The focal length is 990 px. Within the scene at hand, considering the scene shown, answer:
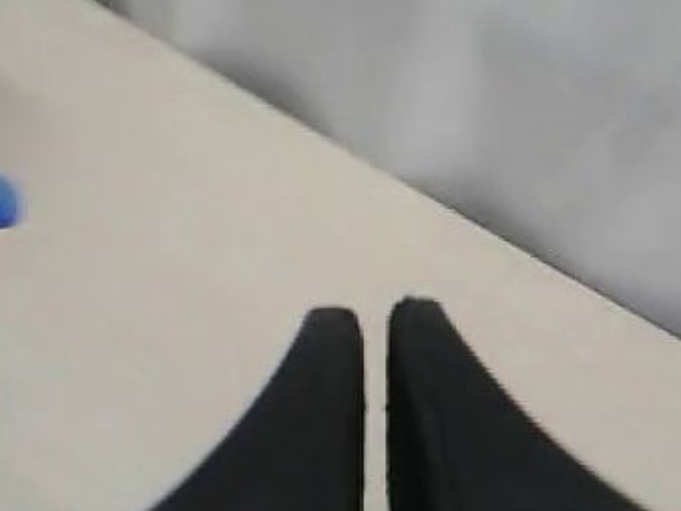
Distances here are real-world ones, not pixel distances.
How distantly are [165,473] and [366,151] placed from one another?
23.0cm

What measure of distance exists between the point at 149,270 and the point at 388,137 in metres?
0.16

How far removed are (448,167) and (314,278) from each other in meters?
0.10

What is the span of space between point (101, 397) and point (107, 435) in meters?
0.02

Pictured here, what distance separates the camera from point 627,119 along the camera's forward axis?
474 mm

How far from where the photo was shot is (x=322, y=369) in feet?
0.32

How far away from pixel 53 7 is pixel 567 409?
380 millimetres

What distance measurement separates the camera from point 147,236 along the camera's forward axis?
1.650ft

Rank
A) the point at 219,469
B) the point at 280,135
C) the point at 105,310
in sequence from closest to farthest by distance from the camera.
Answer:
1. the point at 219,469
2. the point at 105,310
3. the point at 280,135

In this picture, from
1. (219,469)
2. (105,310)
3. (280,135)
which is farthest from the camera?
(280,135)

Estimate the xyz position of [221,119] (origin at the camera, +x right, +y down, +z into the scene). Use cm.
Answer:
(-6.9, -7.9, 56.9)

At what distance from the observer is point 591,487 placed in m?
0.08

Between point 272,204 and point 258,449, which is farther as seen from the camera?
point 272,204

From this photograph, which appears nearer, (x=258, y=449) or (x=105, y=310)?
(x=258, y=449)

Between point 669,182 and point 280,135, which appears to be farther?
point 280,135

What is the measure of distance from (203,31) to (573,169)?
233 mm

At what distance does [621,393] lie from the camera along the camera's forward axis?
0.51 metres

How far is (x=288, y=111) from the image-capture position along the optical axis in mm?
589

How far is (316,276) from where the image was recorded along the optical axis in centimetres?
51.1

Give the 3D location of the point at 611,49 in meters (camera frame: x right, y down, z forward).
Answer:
(0.126, -0.096, 0.455)

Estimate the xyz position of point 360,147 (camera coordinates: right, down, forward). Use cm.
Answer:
(1.2, -6.3, 57.7)

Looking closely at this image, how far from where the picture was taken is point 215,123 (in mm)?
566

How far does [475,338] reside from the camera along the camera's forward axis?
50.7cm
